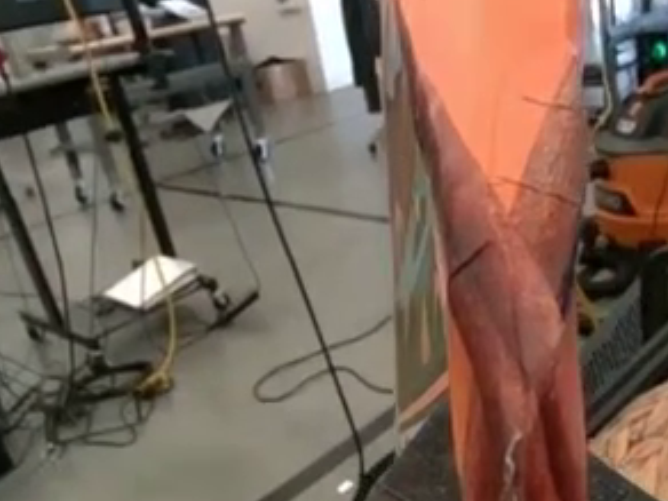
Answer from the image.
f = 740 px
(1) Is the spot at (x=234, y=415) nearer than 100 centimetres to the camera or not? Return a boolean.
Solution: false
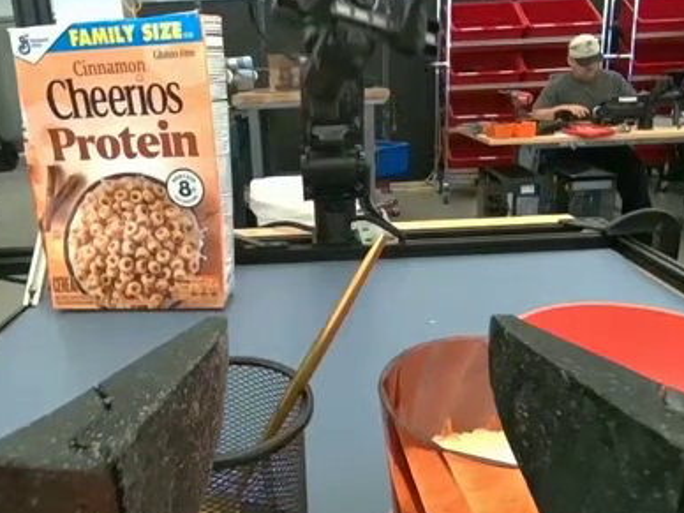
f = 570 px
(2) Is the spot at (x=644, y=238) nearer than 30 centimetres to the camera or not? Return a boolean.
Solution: false
